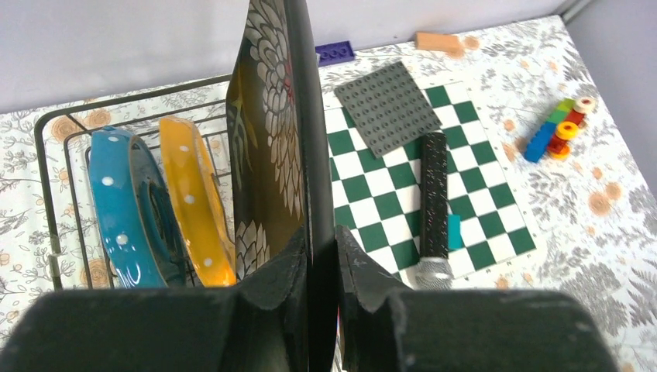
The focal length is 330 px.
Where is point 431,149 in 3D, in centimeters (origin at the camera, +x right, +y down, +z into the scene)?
(14.8, -5.8, 49.0)

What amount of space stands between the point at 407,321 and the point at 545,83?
0.71 meters

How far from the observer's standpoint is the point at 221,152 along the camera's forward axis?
46.9 cm

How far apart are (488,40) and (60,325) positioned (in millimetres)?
706

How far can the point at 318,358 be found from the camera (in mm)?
107

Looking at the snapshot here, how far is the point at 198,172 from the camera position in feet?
0.90

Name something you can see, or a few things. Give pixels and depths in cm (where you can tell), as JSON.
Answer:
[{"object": "orange plate", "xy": [194, 201], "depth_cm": 26.5}, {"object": "dark patterned plate", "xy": [272, 116]}, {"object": "dish rack", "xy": [47, 125], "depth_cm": 44.6}]

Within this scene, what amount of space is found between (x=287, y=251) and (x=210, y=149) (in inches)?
15.81

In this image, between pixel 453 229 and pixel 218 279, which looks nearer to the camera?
pixel 218 279

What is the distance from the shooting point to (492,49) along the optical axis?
59.4 centimetres

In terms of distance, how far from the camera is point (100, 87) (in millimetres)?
458

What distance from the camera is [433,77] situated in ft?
1.83

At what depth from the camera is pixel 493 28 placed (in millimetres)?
608

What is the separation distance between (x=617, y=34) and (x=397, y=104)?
0.42m

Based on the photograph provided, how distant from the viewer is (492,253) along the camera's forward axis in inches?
19.57

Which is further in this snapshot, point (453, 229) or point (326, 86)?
point (326, 86)

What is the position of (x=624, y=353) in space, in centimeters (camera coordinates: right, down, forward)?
(43.8, 24.3, 49.1)

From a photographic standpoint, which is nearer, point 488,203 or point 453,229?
point 453,229
